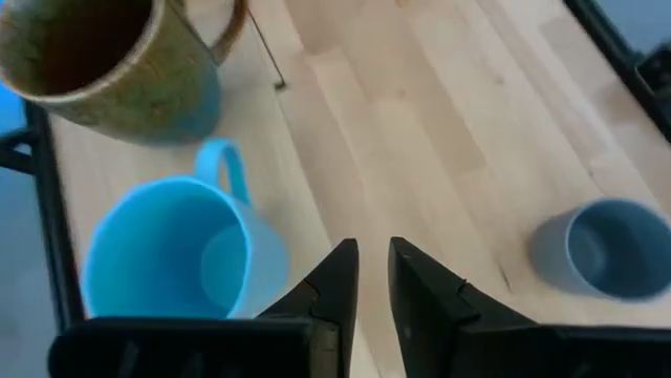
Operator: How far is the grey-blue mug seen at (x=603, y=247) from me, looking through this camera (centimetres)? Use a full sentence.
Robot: In this image, the depth of the grey-blue mug seen at (x=603, y=247) is roughly 35 cm.
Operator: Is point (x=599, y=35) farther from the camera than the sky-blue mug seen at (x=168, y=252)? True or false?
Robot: True
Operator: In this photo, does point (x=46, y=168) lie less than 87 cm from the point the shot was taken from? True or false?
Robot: True
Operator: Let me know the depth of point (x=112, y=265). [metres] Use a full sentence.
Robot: In camera coordinates, point (x=112, y=265) has a depth of 0.18 m.
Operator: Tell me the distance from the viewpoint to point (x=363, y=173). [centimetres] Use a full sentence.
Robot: In this image, the depth of point (x=363, y=173) is roughly 41 cm.
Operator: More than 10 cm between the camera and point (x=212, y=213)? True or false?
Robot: True
